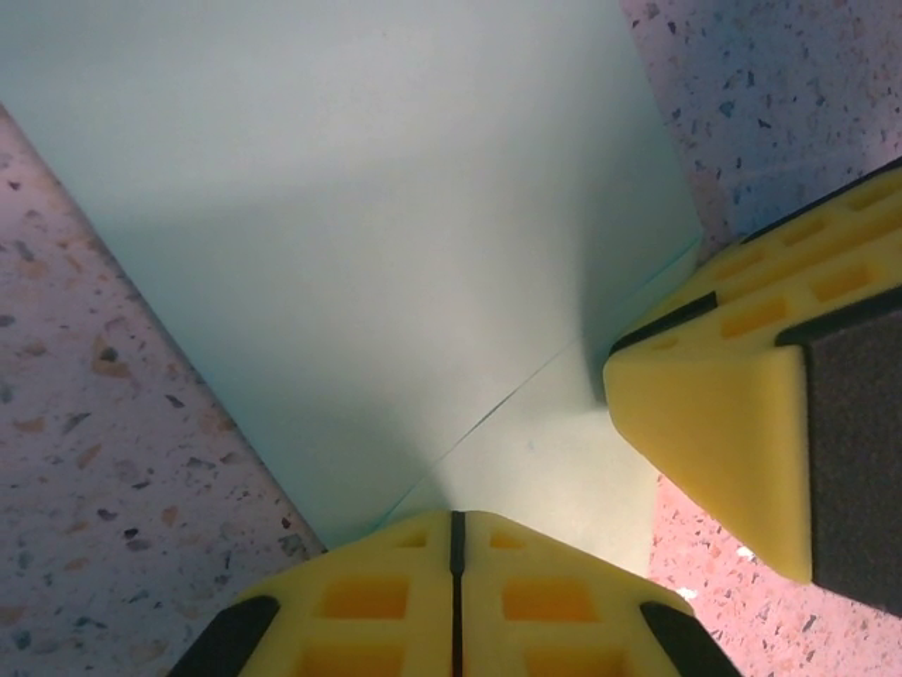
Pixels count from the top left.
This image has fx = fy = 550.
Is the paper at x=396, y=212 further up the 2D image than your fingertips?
Yes.
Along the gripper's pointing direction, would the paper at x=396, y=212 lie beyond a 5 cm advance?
no
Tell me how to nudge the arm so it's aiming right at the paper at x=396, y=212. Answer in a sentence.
Move the gripper 1.0 cm to the left and 5.1 cm up.
